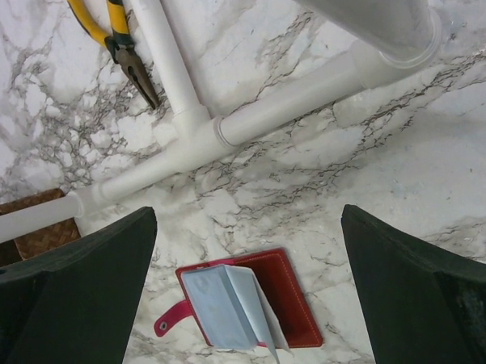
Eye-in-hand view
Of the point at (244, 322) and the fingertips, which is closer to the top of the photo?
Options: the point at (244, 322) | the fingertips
the fingertips
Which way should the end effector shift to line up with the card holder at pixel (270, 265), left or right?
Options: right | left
right
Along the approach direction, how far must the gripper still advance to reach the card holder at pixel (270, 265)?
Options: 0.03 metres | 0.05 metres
0.05 metres
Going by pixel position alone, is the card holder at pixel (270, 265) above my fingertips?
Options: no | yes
no
